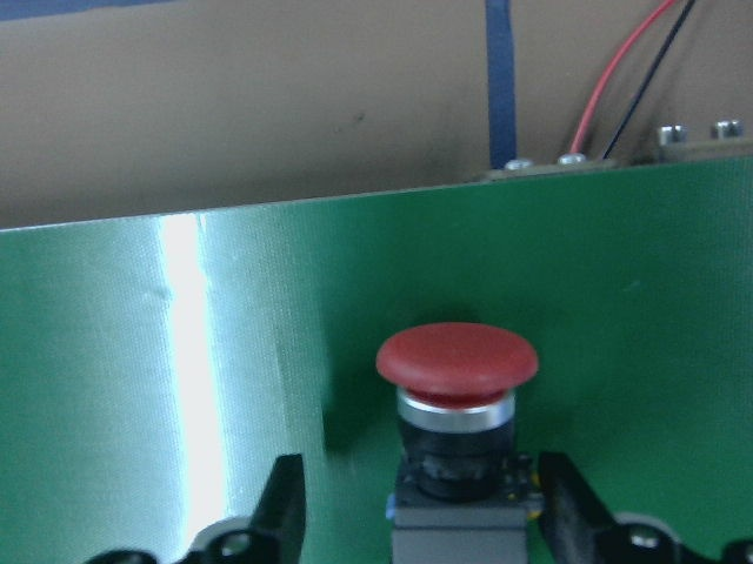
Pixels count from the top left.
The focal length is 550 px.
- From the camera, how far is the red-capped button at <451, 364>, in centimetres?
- Approximately 13.1 centimetres.
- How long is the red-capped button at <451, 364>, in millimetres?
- I'd guess 40 millimetres.
